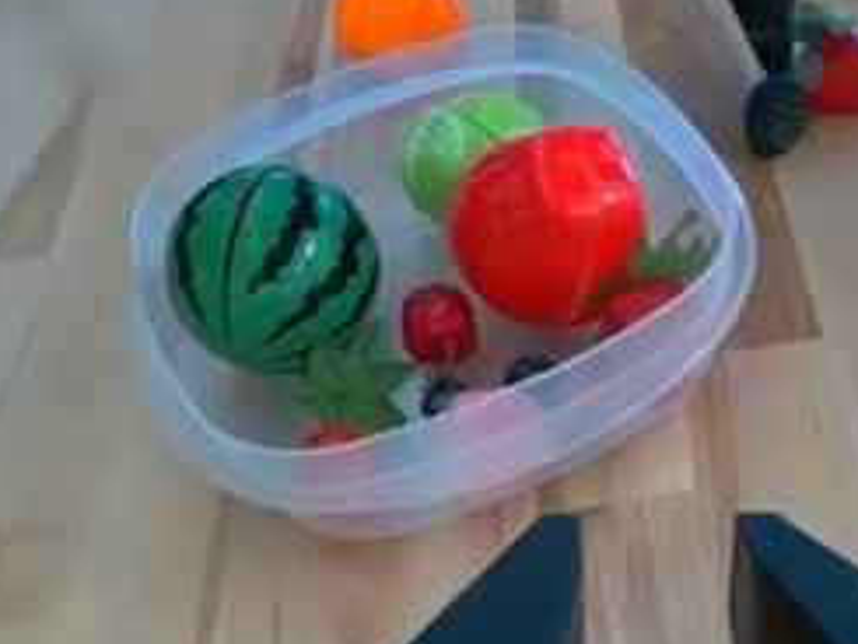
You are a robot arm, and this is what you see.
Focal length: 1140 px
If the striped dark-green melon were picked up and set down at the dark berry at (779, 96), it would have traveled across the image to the right.
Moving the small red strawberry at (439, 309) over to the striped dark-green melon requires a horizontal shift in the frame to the left.
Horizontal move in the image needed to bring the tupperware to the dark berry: right.
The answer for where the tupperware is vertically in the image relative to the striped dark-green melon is down.
